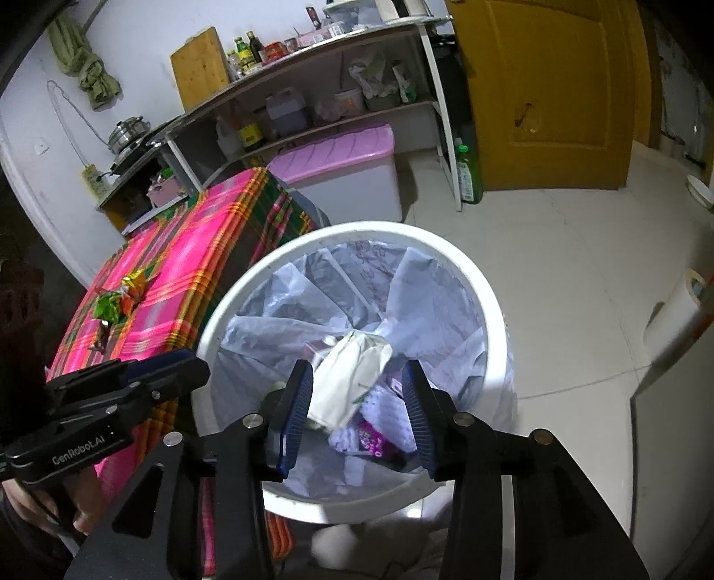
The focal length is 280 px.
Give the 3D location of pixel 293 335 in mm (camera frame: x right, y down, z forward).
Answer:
(-67, 38, 291)

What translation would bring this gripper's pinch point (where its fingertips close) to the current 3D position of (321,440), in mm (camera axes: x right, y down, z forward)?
(-35, 100, 114)

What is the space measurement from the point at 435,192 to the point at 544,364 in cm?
83.7

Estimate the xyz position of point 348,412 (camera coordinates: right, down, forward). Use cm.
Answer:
(-0.6, 9.6, 22.2)

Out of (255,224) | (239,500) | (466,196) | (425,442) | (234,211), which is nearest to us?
(239,500)

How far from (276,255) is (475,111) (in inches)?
36.91

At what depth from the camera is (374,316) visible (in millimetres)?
334

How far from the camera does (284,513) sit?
118 mm

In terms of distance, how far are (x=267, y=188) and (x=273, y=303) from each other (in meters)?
0.25

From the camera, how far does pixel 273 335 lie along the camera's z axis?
0.900 feet

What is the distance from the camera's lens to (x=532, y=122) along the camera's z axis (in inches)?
27.78

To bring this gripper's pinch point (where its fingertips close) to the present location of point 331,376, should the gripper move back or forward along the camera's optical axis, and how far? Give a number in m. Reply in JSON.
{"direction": "forward", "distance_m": 0.095}

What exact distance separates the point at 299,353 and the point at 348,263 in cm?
11.4

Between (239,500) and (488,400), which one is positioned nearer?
(239,500)

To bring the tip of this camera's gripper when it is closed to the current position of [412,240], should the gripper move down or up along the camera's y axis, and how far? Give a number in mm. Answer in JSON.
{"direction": "up", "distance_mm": 87}

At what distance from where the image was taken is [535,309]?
64.2 cm

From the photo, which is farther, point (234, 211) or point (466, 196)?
point (466, 196)

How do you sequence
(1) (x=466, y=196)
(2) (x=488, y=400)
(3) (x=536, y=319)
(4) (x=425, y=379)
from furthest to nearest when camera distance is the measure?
(1) (x=466, y=196)
(3) (x=536, y=319)
(2) (x=488, y=400)
(4) (x=425, y=379)

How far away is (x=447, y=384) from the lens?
0.22m

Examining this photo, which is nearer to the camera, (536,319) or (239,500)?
(239,500)

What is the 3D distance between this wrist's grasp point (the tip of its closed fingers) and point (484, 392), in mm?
72

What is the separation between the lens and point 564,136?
2.283 ft

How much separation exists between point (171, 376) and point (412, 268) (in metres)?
0.21

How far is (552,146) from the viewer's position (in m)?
0.75

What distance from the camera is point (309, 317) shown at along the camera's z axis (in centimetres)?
30.3

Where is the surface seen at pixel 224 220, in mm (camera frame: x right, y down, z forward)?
(-170, -104, 319)
